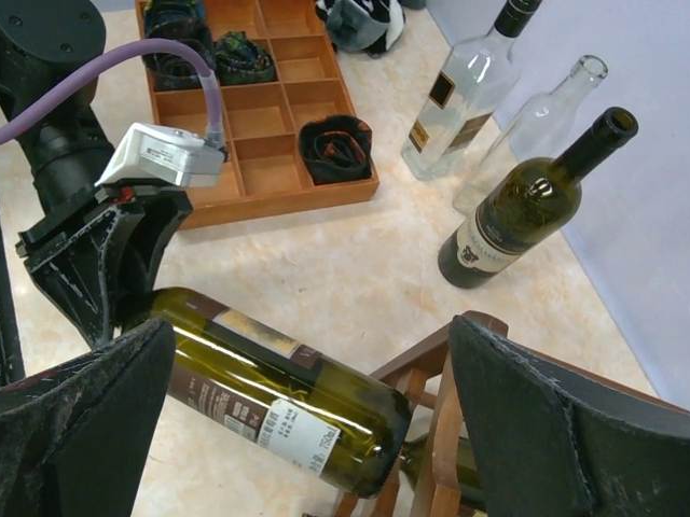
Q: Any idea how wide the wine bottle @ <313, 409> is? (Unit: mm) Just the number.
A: 70
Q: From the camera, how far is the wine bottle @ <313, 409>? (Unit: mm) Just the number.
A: 288
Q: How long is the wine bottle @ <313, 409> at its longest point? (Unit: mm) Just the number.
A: 217
